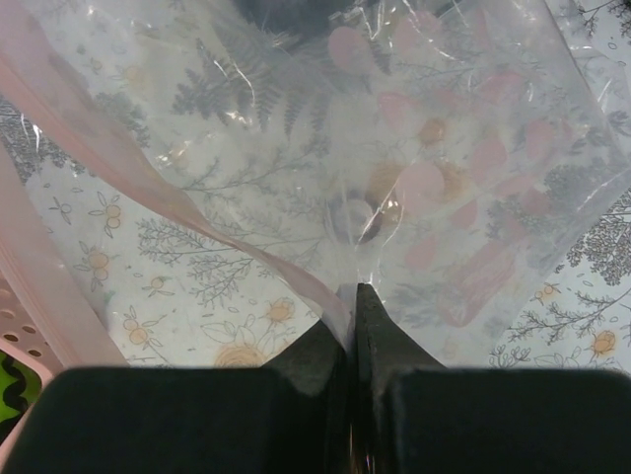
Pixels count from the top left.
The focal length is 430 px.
[INFO] real distance the zip-top bag at pixel [381, 148] to the zipper at pixel [134, 168]: 173 millimetres
[INFO] camera depth of the zip-top bag at pixel [381, 148]: 309 millimetres
[INFO] the zipper at pixel [134, 168] depth from viewpoint: 309 millimetres
[INFO] the spot at pixel [94, 279] camera distance: 320 millimetres
[INFO] distance from the spot at pixel [205, 99] to the spot at pixel [80, 116]: 86 millimetres
[INFO] distance camera to the spot at pixel [205, 99]: 307 millimetres
[INFO] camera range to the spot at pixel [444, 211]: 313 millimetres
